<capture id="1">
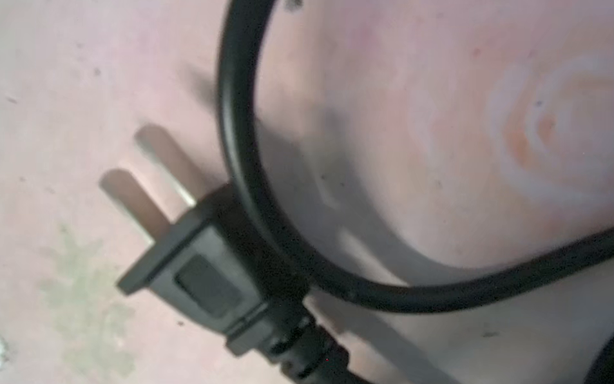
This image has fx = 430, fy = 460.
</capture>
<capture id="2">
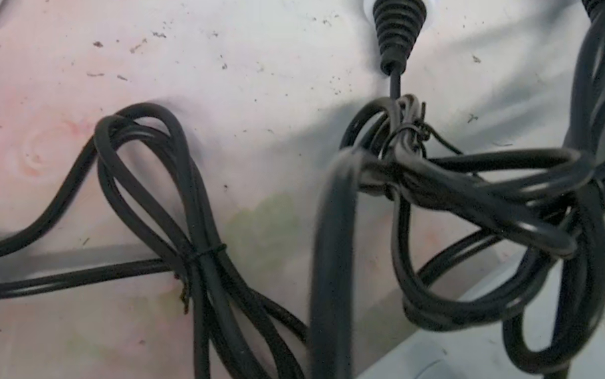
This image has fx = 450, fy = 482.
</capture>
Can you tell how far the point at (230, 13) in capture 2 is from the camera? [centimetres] approx. 23.5 centimeters
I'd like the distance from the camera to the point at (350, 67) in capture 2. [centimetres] approx. 22.2 centimeters
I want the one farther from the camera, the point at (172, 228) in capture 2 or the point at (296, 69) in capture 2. the point at (296, 69) in capture 2
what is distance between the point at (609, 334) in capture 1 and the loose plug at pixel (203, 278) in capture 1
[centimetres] approx. 8.0 centimeters
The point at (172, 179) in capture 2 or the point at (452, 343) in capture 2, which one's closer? the point at (452, 343) in capture 2
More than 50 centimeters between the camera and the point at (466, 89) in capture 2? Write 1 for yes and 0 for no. 0
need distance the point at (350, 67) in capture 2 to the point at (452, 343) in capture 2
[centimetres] approx. 13.2 centimeters
